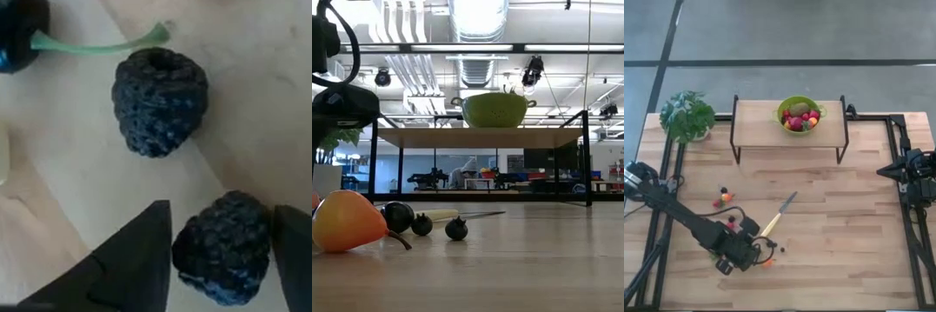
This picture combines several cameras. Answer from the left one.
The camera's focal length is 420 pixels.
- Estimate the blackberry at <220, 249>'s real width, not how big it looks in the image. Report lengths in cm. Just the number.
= 2.1
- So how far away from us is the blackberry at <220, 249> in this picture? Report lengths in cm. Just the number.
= 9.3
